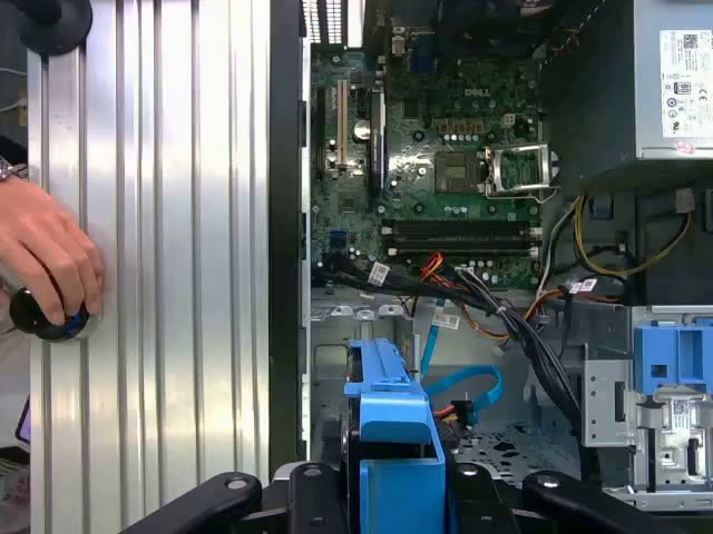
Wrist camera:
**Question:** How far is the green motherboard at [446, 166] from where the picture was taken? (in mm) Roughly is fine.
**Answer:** 451 millimetres

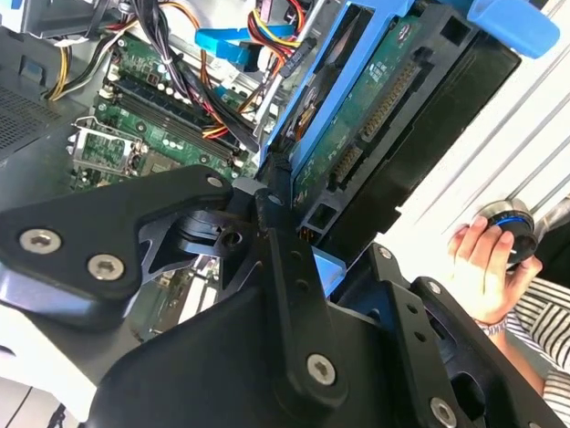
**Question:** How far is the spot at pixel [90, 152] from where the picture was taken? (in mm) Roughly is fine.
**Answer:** 409 millimetres

